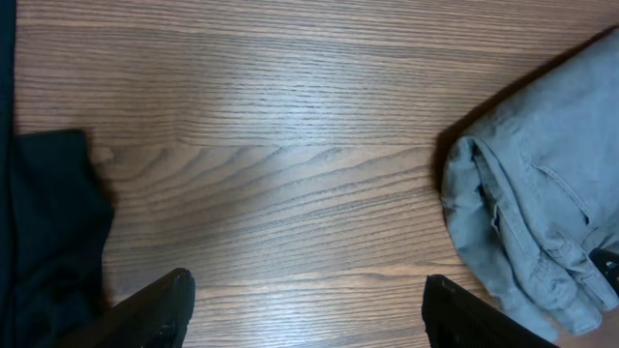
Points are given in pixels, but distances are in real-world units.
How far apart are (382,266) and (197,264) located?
176 millimetres

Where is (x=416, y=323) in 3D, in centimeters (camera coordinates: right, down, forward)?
(11.4, 16.0, 33.7)

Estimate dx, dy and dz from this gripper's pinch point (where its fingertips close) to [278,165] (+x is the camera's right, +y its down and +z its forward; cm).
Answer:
(-2.8, -4.2, 18.0)

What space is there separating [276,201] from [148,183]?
105 mm

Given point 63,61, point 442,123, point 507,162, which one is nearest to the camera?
point 63,61

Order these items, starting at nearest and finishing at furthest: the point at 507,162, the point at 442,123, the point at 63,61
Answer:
the point at 63,61 < the point at 507,162 < the point at 442,123

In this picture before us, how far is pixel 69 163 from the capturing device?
230 mm

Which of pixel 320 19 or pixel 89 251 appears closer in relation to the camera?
pixel 89 251

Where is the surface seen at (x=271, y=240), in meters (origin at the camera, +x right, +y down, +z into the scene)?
(-0.036, 0.059, 0.284)

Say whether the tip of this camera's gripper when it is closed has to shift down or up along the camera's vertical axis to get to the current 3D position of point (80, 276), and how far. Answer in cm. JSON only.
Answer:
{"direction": "down", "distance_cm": 4.1}

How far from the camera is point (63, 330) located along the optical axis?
223 mm

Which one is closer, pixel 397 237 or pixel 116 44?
pixel 116 44

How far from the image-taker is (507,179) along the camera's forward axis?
0.285 meters

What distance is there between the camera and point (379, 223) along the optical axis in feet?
1.011

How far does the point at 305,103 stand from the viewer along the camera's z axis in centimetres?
27.3

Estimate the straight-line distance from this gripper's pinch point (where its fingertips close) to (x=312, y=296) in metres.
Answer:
0.223

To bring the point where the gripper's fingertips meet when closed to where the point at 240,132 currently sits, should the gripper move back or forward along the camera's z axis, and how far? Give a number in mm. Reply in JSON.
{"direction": "forward", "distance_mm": 169}

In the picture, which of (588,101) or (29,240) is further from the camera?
(588,101)

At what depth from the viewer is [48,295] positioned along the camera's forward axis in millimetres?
220

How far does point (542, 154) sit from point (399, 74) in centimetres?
15.3

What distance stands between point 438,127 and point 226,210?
21.6cm

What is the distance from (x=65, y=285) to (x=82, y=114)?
0.411 ft

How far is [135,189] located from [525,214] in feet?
1.127

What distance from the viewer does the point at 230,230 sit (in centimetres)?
27.4

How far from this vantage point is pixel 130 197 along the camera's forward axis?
0.820ft

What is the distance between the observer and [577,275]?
12.02 inches

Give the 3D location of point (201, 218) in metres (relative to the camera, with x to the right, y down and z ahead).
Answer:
(-0.093, 0.037, 0.266)
